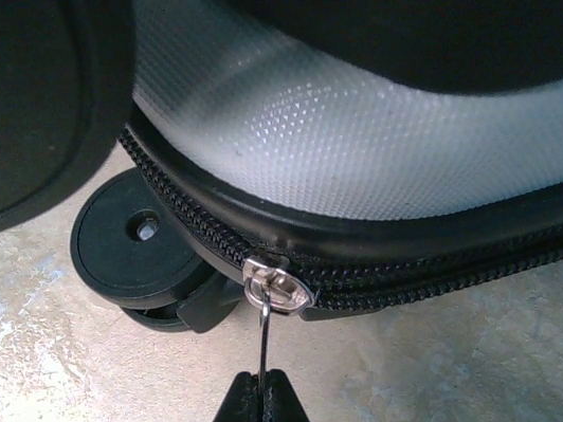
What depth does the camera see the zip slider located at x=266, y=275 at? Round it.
9 cm
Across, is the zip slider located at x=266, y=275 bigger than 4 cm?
nope
